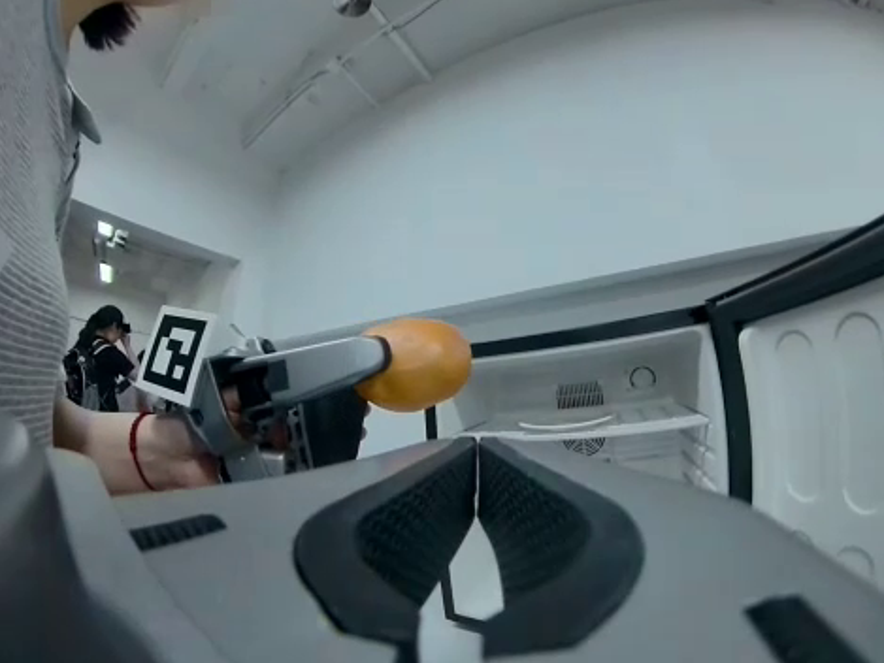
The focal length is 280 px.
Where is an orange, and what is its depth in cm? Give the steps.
Pixel: (415, 364)
Endpoints: (414, 319), (414, 411)
Size in pixels = 411 - 319 = 92 px
Physical size: about 6.4 cm
Distance = focal length * physical size / size in pixels = 280 * 6.4 / 92 = 19.5 cm
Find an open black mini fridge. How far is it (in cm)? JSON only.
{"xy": [609, 394], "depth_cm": 48.8}
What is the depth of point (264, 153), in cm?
213.8
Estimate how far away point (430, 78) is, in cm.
162.6
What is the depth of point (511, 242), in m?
1.137
